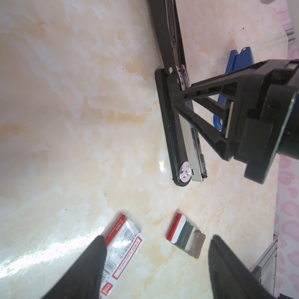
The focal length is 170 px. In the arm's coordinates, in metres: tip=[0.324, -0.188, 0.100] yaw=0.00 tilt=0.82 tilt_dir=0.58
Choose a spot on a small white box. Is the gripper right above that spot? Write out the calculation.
Small white box: pixel (124, 246)
Spot straight below the gripper: (91, 201)
Offset right in the picture: about 0.030 m
Offset up in the picture: about -0.049 m
Picture right, in the arm's axes = (cos(yaw), sin(yaw)) = (cos(0.00), sin(0.00)) = (1.000, 0.000)
Picture up, in the arm's axes = (-sin(yaw), cos(yaw)) = (0.000, 1.000)
Move = offset right * picture right + offset up * picture up = 0.030 * (1.000, 0.000) + (-0.049) * (0.000, 1.000) = (0.030, -0.049) m
New position = tip + move = (0.324, -0.188) + (0.030, -0.049) = (0.354, -0.237) m
Distance to move = sqrt(0.030^2 + (-0.049)^2) = 0.057 m
Lined up (within 0.02 m)? 0.057 >= 0.02, so no
